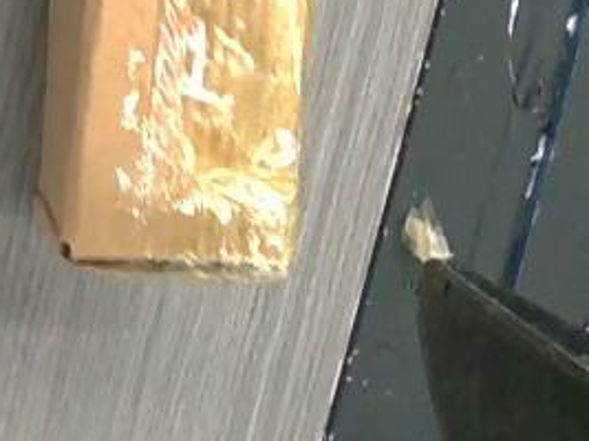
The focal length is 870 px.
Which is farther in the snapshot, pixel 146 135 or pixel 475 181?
pixel 475 181

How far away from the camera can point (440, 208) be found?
328 millimetres

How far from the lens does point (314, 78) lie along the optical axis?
29.8cm

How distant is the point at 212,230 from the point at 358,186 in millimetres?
130

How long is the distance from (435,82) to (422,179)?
0.04 meters

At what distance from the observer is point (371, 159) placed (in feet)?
1.03

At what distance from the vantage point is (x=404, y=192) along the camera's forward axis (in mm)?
321

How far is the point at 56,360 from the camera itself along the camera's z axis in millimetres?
276

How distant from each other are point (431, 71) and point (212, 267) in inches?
6.14

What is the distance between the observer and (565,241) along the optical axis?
354 mm

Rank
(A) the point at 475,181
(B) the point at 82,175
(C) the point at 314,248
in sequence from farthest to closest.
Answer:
(A) the point at 475,181, (C) the point at 314,248, (B) the point at 82,175

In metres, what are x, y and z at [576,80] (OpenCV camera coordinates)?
(0.107, -0.054, 0.343)

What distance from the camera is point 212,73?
0.602 feet

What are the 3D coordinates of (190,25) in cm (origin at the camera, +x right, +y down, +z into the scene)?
(-2.2, -4.1, 18.0)

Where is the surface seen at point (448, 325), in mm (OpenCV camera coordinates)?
(23, 16, 137)

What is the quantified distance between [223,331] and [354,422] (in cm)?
6.4

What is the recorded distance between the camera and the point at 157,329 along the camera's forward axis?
0.950 ft

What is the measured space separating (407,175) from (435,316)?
0.595ft

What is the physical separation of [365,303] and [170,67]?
0.16 meters

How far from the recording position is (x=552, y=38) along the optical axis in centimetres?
33.8

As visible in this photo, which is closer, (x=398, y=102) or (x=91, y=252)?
(x=91, y=252)

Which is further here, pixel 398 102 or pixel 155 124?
pixel 398 102

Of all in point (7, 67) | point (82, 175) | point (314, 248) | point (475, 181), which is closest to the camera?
point (82, 175)
